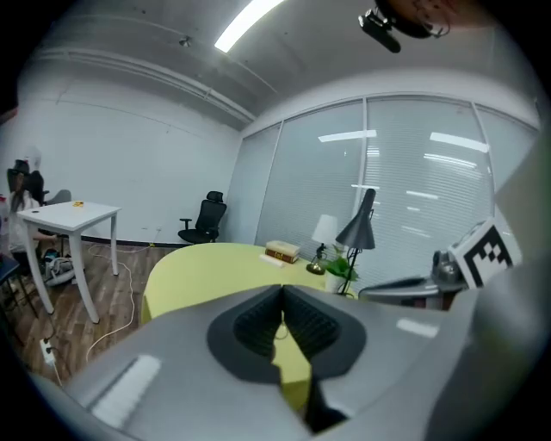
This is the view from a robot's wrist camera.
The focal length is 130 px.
Operator: The point at (384,207) and the point at (334,253): which one is nearer to the camera?
[A] the point at (384,207) [B] the point at (334,253)
Robot: [A]
Operator: Do you think the point at (322,107) or the point at (202,163) is closer to the camera?
[A] the point at (202,163) [B] the point at (322,107)
Robot: [B]
Operator: Report the point-to-point distance between the point at (322,107) and the point at (334,253).
[A] 64 inches [B] 38 inches
Robot: [A]
Operator: From this vantage point, how far off is the point at (253,103)?
[A] 93 inches [B] 182 inches
Robot: [A]
Operator: Work out how far the point at (334,220) is from the camera's viewpoint.
[A] 31 inches [B] 4 inches [C] 15 inches [D] 7 inches
Robot: [A]
Operator: Distance from camera to the point at (276,317): does it exceed 1 inch?
[A] No [B] Yes
Robot: [B]
Operator: How far is the point at (334,220) away from the point at (384,207)?
[A] 25 inches [B] 17 inches [C] 12 inches [D] 8 inches
Robot: [B]
